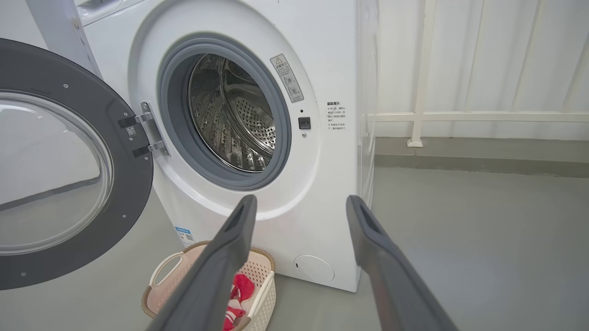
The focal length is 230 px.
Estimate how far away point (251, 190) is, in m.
0.527
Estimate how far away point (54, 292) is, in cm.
67.6
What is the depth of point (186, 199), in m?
0.606
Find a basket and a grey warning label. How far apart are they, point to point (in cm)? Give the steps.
Basket: at (258, 268), depth ≈ 57.7 cm
Grey warning label: at (279, 60), depth ≈ 36.4 cm
Difference across the image ≈ 44.2 cm
Depth difference = 57.7 - 36.4 = 21.3 cm
Total distance = √(difference across the image² + depth difference²) = √(44.2² + 21.3²) = 49.1 cm
